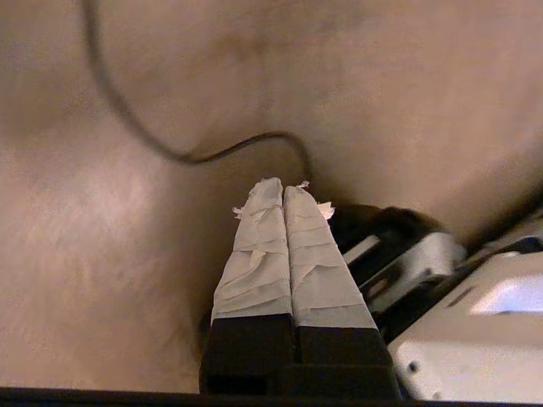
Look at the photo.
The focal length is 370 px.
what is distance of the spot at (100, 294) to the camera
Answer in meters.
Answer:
~0.56 m
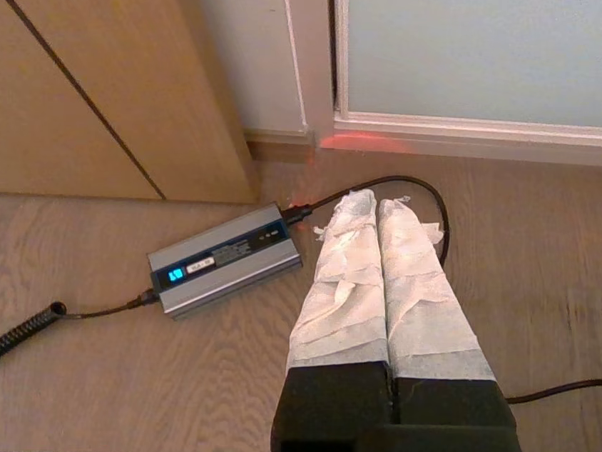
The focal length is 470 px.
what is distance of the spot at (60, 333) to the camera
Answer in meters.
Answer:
~0.78 m
